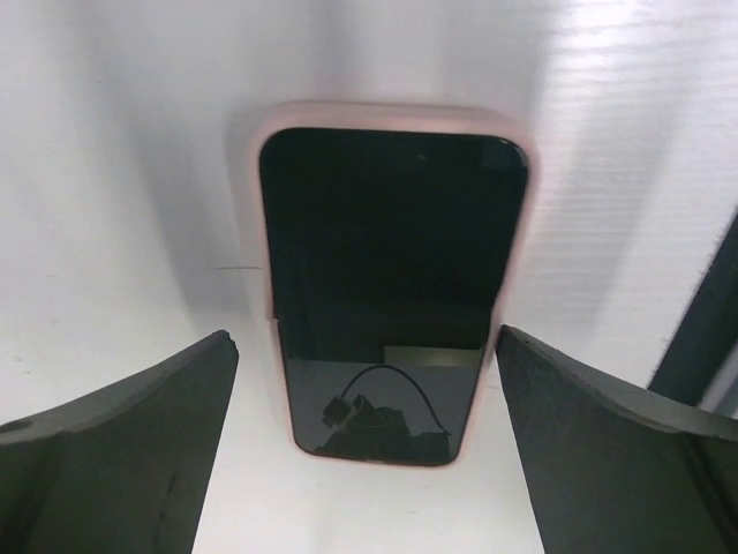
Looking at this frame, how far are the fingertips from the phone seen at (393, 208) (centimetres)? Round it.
5 cm
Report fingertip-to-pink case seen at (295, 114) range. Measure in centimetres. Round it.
7 cm
